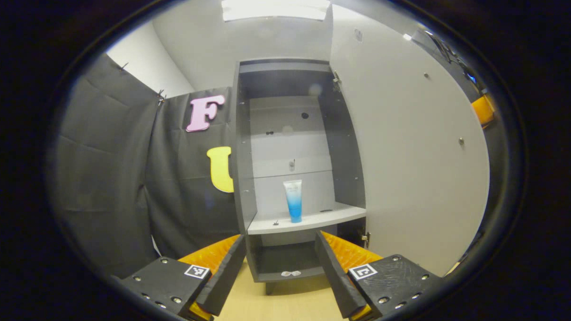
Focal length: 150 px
Q: How far does the camera sit from the white-and-blue tube at (294, 200)?
[A] 0.688 meters [B] 0.427 meters [C] 1.111 meters [D] 1.792 meters
A: B
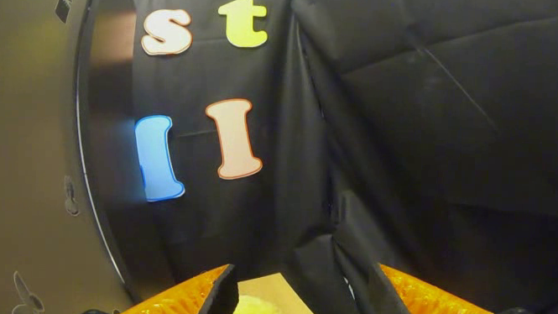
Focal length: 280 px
Q: How far does the camera sit from the black cloth wall at (476, 83)?
[A] 0.187 meters [B] 0.096 meters [C] 0.364 meters
A: C
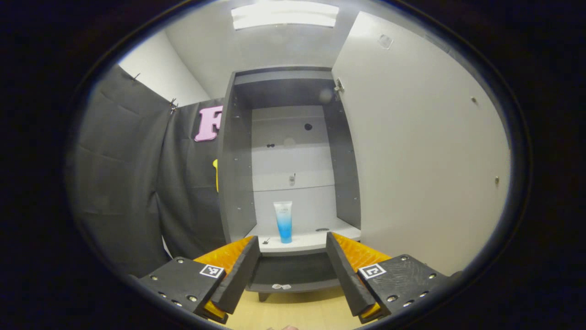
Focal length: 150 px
Q: How far does the camera sit from the cabinet shelf at (302, 240)?
[A] 0.383 meters [B] 0.047 meters [C] 0.095 meters [D] 0.191 meters
A: A
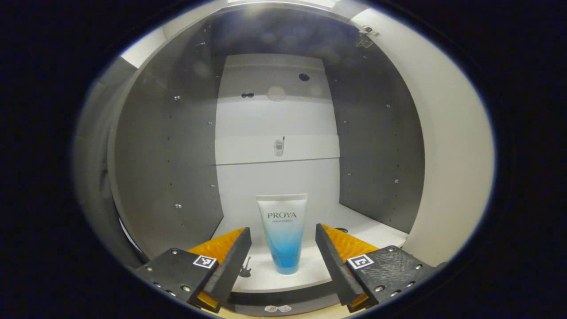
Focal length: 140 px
Q: How far does the camera sit from the back panel at (277, 119)?
[A] 0.206 meters [B] 0.421 meters [C] 0.858 meters [D] 0.101 meters
A: B
